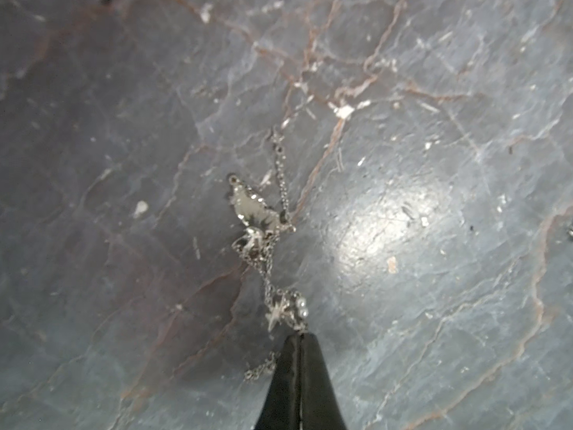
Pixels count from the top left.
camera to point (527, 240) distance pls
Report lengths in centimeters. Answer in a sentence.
Looking through the camera, point (527, 240) is about 9.9 centimeters away.
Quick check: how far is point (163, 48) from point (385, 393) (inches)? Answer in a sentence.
Measured in 3D, the distance from point (163, 48) to point (385, 393) is 5.6 inches.
